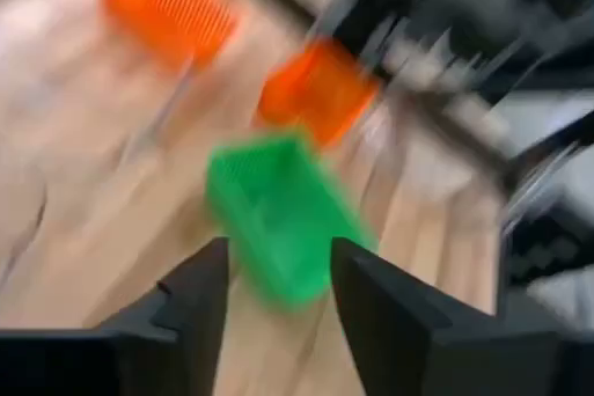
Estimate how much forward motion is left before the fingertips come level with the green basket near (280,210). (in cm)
~30.5 cm.
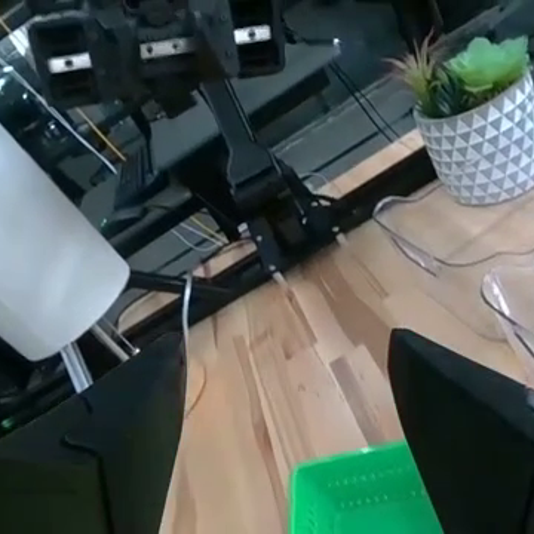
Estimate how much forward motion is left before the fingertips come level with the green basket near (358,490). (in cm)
~19.9 cm.
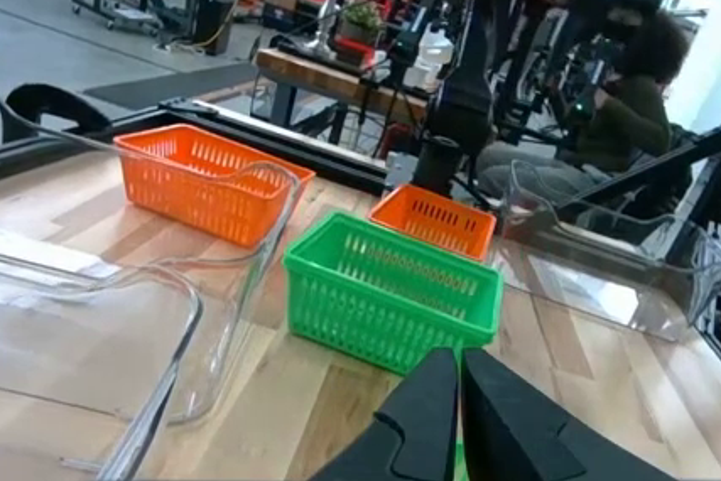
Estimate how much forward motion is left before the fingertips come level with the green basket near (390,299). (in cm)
~24.7 cm.
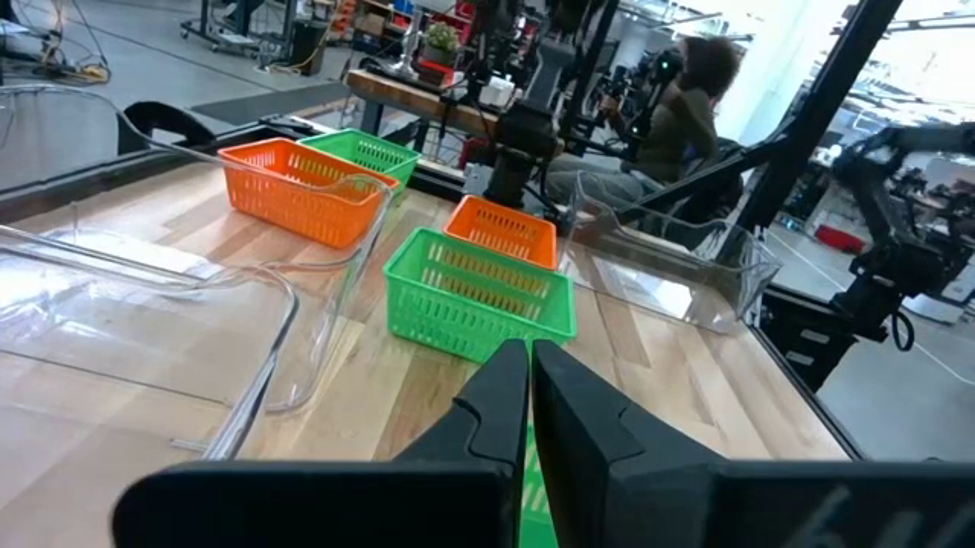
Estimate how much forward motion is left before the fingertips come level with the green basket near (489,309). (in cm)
~24.7 cm.
